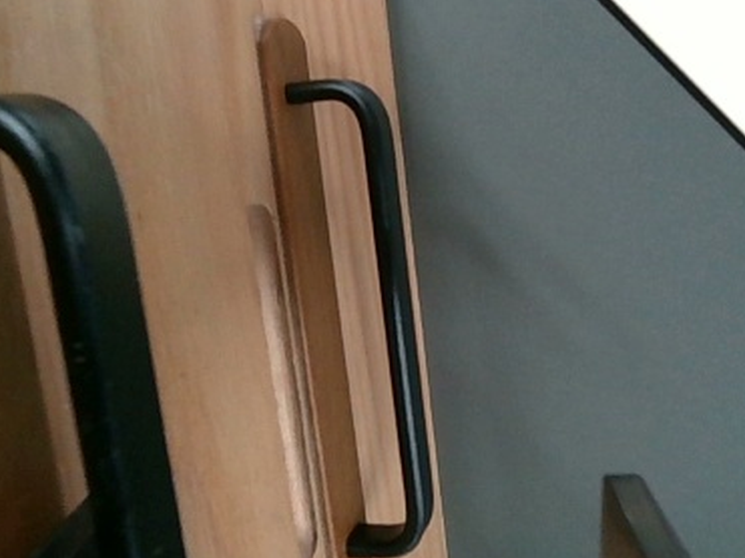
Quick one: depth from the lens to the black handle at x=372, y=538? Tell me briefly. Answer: Maybe 27.6 centimetres.
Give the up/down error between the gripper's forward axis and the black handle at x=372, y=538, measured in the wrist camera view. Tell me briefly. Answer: Should be 7.4 centimetres down.
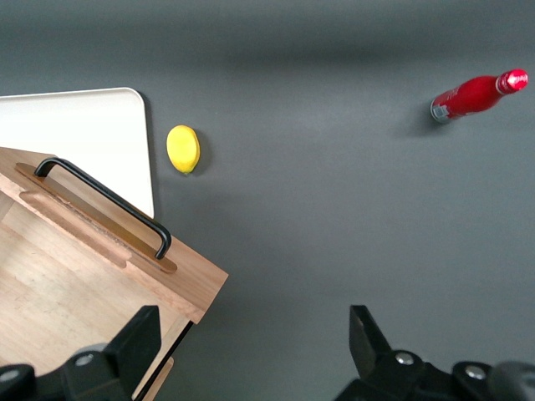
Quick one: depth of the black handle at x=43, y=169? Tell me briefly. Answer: Maybe 30.2 centimetres.
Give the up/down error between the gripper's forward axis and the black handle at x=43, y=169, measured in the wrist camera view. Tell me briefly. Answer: Should be 6.4 centimetres up.
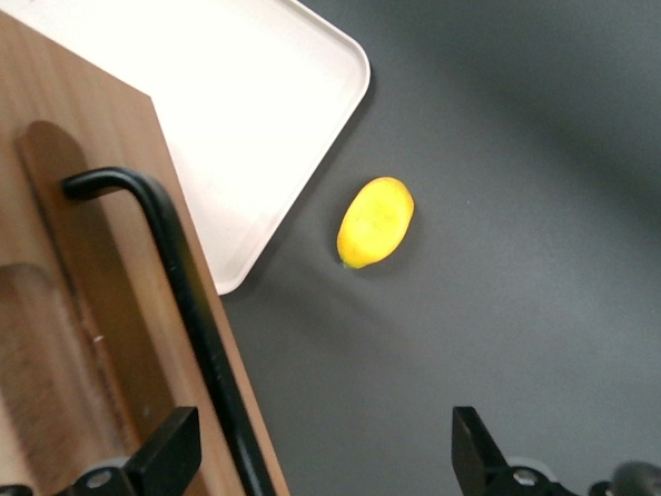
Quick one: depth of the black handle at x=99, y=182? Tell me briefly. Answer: Maybe 15.1 centimetres.
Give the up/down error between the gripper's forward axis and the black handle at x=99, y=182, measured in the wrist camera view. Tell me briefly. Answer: Should be 8.3 centimetres up.
